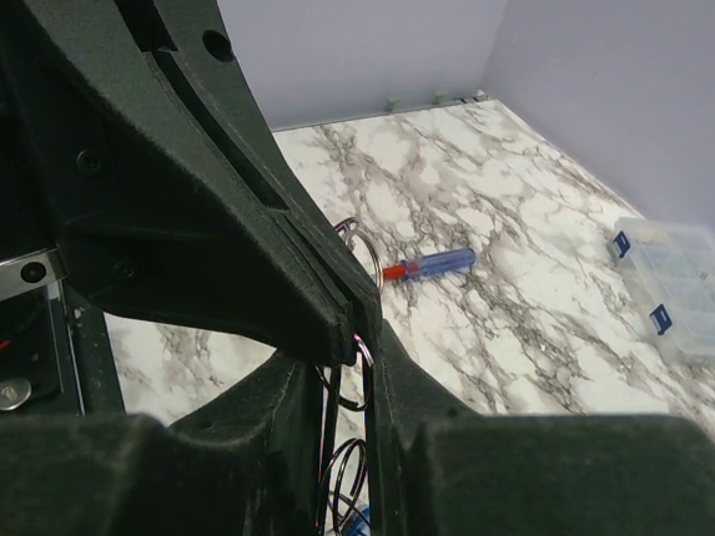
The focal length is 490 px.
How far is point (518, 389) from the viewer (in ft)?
1.571

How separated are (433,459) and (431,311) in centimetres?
50.8

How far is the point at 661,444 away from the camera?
0.031 m

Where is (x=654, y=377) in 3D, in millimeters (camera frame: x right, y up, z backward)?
(317, -116, -510)

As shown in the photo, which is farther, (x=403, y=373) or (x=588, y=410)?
(x=588, y=410)

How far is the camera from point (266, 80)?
725 millimetres

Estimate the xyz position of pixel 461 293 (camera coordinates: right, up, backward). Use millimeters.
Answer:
(118, -29, -555)

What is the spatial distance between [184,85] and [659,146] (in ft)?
2.419

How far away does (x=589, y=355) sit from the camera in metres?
0.518

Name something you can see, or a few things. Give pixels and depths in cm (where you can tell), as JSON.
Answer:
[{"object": "red-and-blue screwdriver", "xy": [429, 264], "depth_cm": 55.8}, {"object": "keyring", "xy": [367, 248]}, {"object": "clear plastic box", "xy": [683, 244]}]

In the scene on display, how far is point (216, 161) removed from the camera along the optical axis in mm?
104

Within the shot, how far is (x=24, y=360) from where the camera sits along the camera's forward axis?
1.398ft

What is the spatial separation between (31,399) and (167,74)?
0.403m

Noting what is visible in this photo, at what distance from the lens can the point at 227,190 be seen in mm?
103

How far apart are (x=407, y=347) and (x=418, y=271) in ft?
0.321

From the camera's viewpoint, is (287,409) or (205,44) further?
(205,44)

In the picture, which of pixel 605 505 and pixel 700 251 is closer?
pixel 605 505

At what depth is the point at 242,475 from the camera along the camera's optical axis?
4.6 cm
